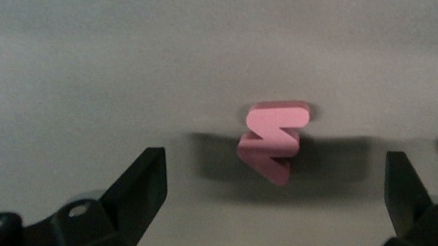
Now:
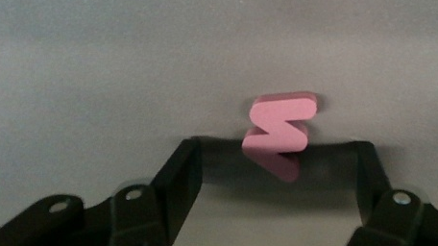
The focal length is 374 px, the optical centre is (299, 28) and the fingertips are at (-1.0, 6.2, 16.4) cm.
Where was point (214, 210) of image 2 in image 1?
[205, 203]
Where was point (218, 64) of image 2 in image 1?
[218, 71]
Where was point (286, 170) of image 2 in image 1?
[277, 174]
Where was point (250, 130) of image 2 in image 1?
[245, 134]
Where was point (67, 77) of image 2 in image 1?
[74, 75]
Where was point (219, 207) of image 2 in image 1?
[210, 200]
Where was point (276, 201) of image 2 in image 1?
[265, 198]
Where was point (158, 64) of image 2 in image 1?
[162, 68]
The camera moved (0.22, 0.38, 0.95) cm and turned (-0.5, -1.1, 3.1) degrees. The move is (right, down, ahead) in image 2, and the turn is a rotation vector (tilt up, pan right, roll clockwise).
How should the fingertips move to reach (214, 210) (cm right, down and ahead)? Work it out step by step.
In image 1: (205, 203)
Lens distortion: small
With the camera's turn undone = (205, 203) rotated by (0.5, 1.1, -3.1) degrees = (222, 203)
Disparity in x = 222 − 214 = 8 px, too small to triangulate
Depth by eye ≈ 15.7 cm
Right of the camera ≈ -3.6 cm
Down from the camera ≈ 7.8 cm
Offset = (right, down, depth) − fingertips = (-3.6, 7.8, 15.7) − (-1.0, 6.2, 16.4) = (-2.6, 1.6, -0.7) cm
Would closing now pinch that exact spot? maybe
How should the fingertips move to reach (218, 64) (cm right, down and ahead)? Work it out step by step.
In image 1: (218, 71)
Lens distortion: small
With the camera's turn undone = (218, 71) rotated by (0.5, 1.1, -3.1) degrees = (228, 72)
Disparity in x = 228 − 218 = 10 px
Pixels from centre = 228 − 299 = -71 px
Depth = (focal length × move right − pixels from centre × move ahead) / disparity = (374 × 0.22 − (-71) × 0.95) / 10 = (82.28 − (-67.45)) / 10 = 149.73 / 10 = 15.0 cm
Right of the camera = (x − centre x) × depth / focal length = (218 − 299) × 15.0 / 374 = -3.2 cm
Down from the camera = (y − centre y) × depth / focal length = (64 − 28) × 15.0 / 374 = 1.4 cm
Offset = (right, down, depth) − fingertips = (-3.2, 1.4, 15.0) − (-1.0, 6.2, 16.4) = (-2.2, -4.8, -1.4) cm
Would closing now pinch that exact spot? no
